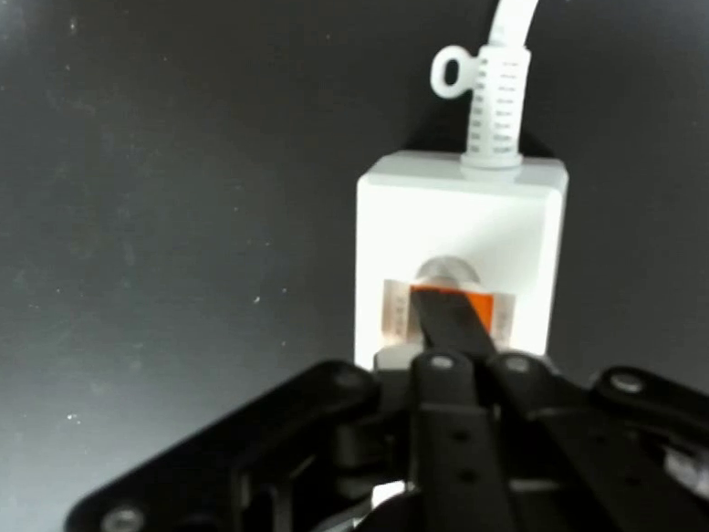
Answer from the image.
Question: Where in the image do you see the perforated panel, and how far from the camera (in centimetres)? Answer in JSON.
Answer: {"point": null, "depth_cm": null}

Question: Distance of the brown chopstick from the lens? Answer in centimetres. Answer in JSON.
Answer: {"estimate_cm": null}

